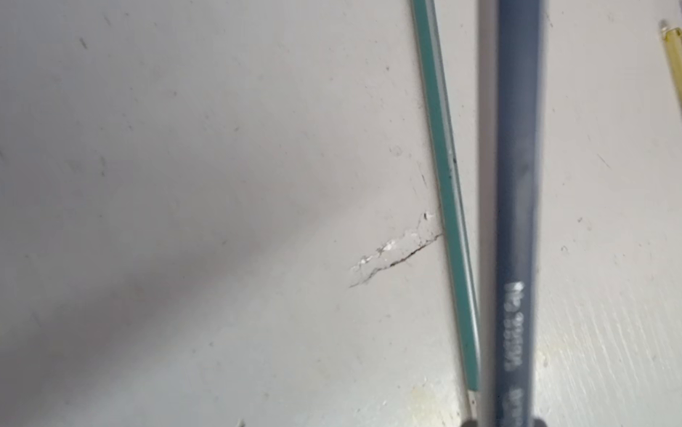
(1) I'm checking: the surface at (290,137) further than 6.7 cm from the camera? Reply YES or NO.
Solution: YES
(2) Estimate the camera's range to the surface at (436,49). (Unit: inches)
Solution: Its depth is about 6.3 in.
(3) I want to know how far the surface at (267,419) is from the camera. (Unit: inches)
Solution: Somewhere near 5.9 in.
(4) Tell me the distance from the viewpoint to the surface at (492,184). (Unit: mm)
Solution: It's about 57 mm away.
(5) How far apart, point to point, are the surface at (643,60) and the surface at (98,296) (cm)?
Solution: Somewhere around 22.1 cm.
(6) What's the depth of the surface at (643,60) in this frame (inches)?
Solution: It's roughly 7.8 in from the lens.
